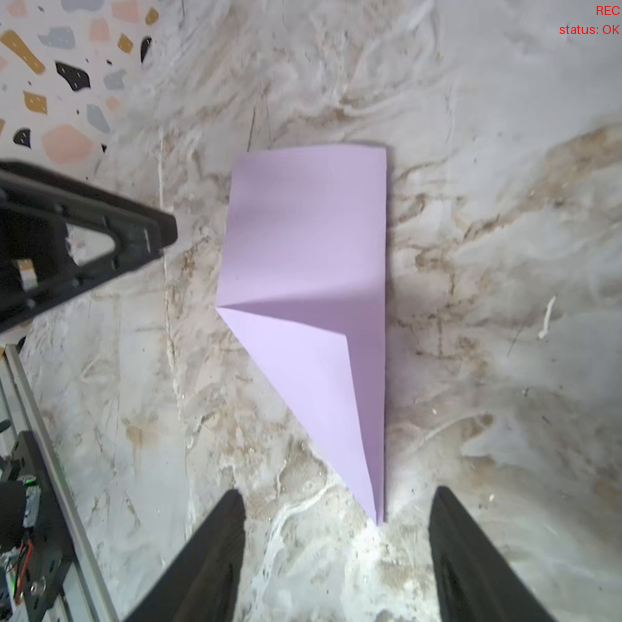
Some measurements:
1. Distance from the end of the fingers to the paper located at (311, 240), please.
~5.9 inches.
